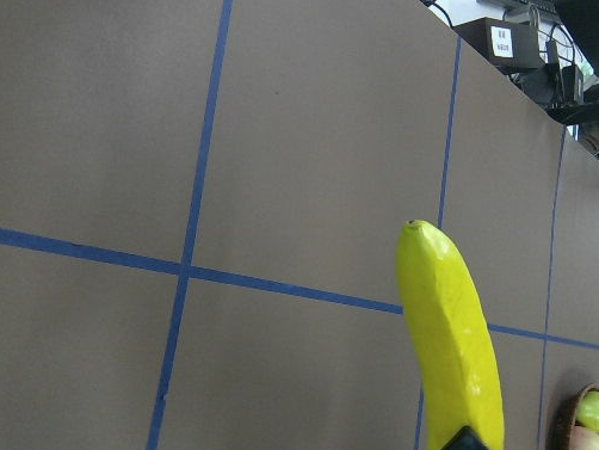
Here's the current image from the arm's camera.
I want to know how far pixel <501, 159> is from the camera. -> The depth is 89.1 centimeters.
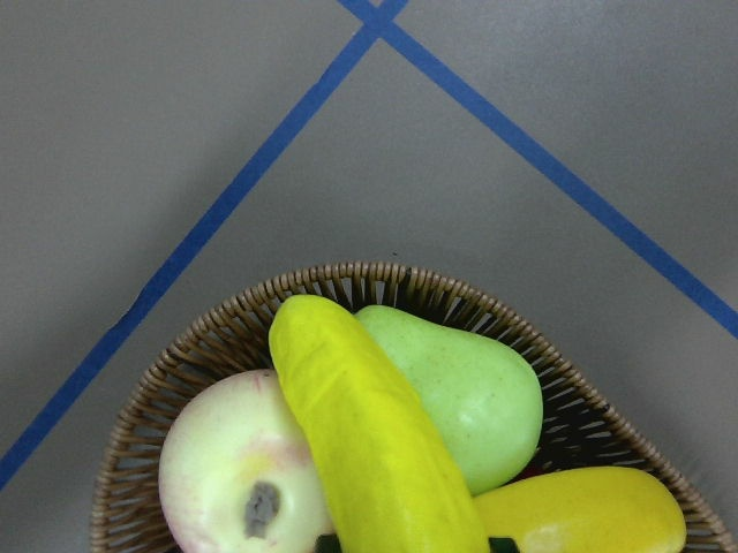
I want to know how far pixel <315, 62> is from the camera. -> The depth is 27.1 centimeters.
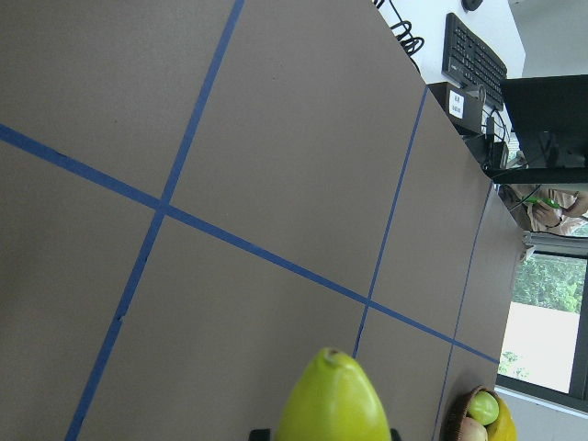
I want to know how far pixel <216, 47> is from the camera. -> The depth is 41.9 centimeters.
